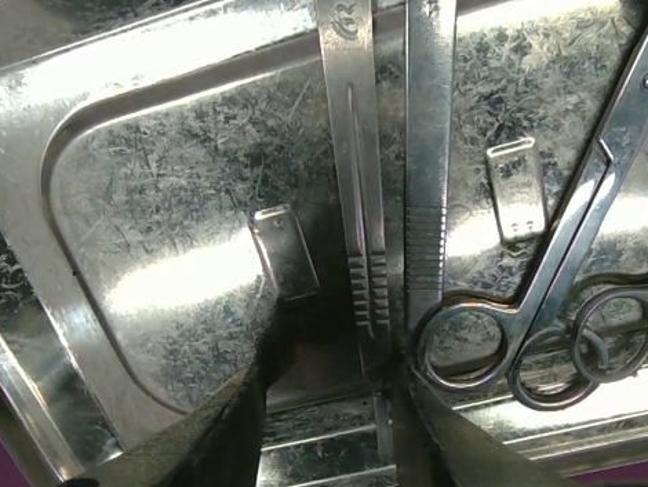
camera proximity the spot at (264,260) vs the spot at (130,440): the spot at (264,260)
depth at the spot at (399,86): 4.8 inches
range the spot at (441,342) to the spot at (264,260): 2.1 inches
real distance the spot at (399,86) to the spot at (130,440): 5.1 inches
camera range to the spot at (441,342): 5.6 inches
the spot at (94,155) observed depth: 5.3 inches
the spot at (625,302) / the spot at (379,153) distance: 3.0 inches
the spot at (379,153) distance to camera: 5.1 inches
